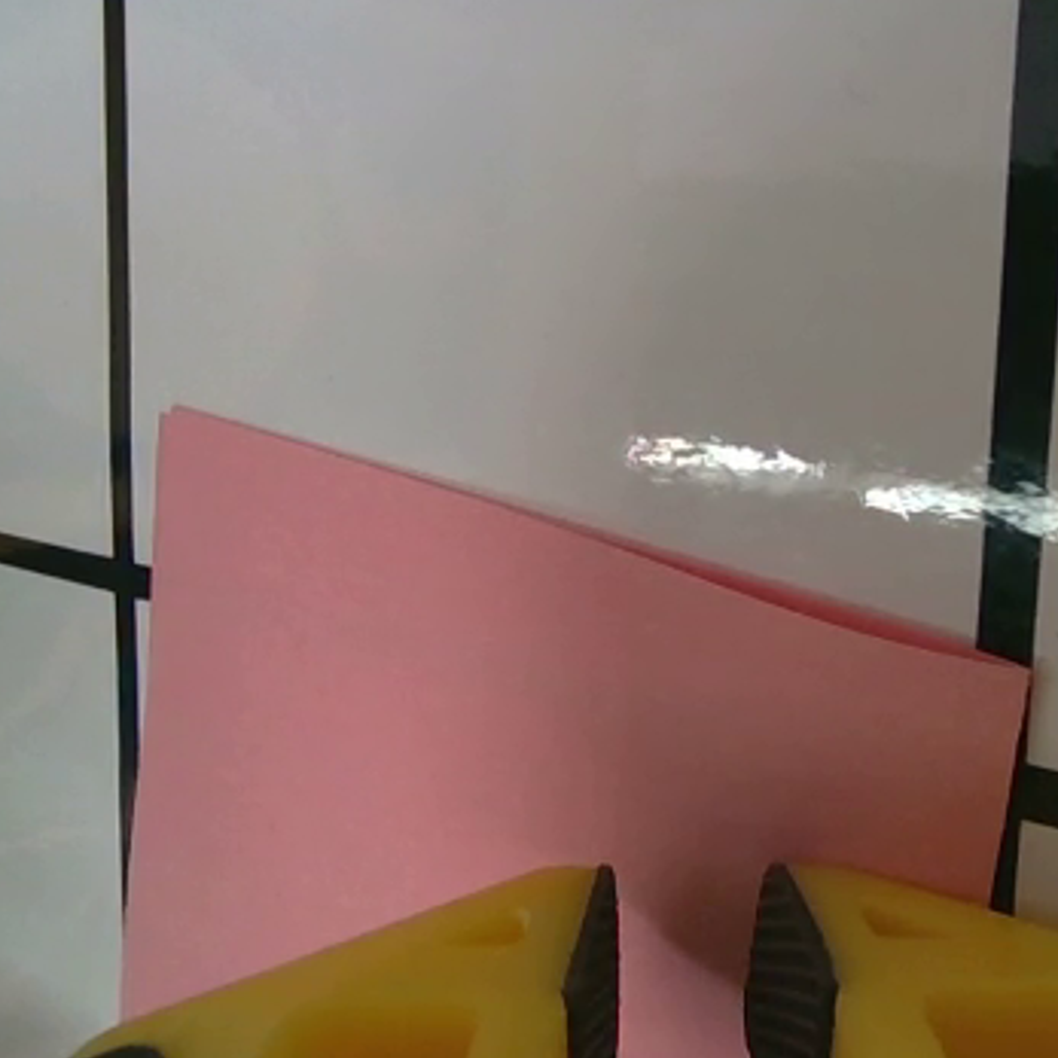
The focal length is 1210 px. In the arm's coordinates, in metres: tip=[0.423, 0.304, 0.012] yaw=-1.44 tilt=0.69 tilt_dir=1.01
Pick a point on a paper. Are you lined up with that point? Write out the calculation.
Paper: pixel (428, 693)
Going straight down, the gripper lands at: (720, 911)
Gap right in the image: about -0.030 m
Gap up in the image: about 0.014 m
Image right, in the arm's axes = (cos(yaw), sin(yaw)) = (cos(-1.44), sin(-1.44)) = (0.130, -0.991)
Image up, in the arm's axes = (-sin(yaw), cos(yaw)) = (0.991, 0.130)
Move = gap right * image right + gap up * image up = -0.030 * (0.130, -0.991) + 0.014 * (0.991, 0.130) = (0.010, 0.032) m
Target = tip + move = (0.423, 0.304) + (0.010, 0.032) = (0.433, 0.336) m
Distance to move = sqrt(0.010^2 + 0.032^2) = 0.034 m
Lined up (within 0.02 m)? 0.034 >= 0.02, so no
